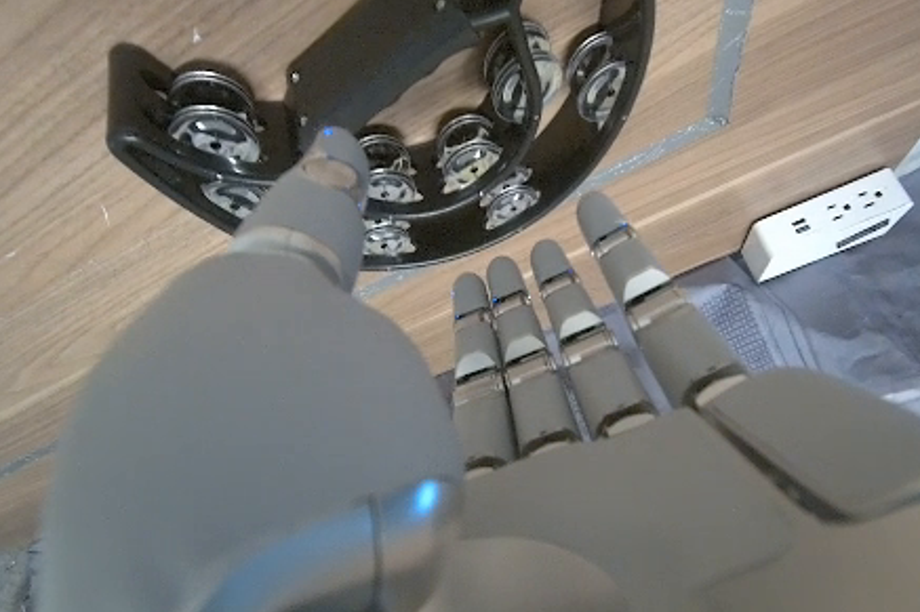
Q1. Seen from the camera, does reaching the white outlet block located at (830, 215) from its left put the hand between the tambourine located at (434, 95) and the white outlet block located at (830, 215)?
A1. yes

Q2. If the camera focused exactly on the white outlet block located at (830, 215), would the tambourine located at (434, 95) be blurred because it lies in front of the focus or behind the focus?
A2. in front of the focus

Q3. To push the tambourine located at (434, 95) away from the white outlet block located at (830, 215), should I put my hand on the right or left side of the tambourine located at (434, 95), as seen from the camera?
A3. right

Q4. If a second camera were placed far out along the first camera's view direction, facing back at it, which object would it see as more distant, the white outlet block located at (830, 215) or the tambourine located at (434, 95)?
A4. the tambourine

